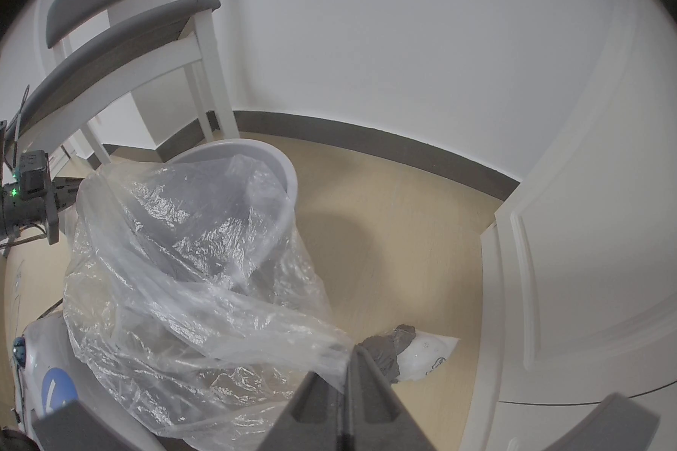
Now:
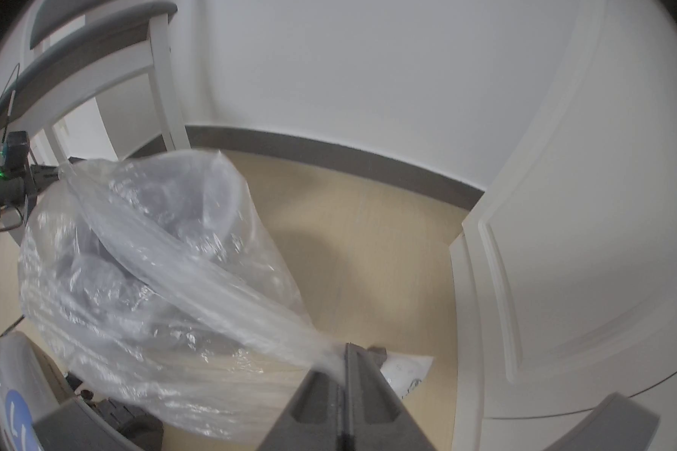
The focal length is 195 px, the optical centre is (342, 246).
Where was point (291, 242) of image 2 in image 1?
[330, 224]
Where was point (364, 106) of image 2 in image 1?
[401, 93]
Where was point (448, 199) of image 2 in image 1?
[482, 187]
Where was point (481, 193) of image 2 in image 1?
[516, 184]
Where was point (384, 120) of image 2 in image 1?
[421, 106]
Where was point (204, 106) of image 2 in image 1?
[240, 91]
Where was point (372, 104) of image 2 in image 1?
[409, 91]
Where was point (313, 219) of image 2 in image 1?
[351, 202]
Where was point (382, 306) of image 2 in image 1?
[413, 288]
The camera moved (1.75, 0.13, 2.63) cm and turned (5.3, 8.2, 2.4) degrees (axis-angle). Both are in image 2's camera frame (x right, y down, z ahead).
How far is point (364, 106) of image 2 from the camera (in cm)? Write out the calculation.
Same point in image 1: (401, 93)
Lens distortion: too large to triangulate
Depth by eye: about 45.1 cm
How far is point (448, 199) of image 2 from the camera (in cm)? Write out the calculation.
Same point in image 1: (482, 187)
Lens distortion: too large to triangulate
Depth by eye: about 59.4 cm
